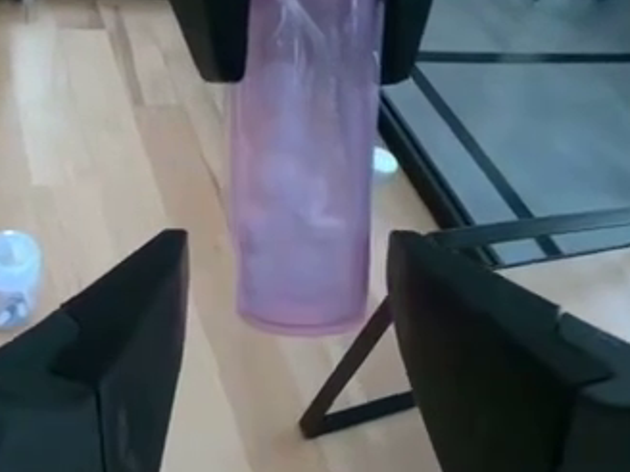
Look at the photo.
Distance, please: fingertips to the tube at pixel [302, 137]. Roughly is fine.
The distance separating the tube at pixel [302, 137] from the fingertips is 3 centimeters.
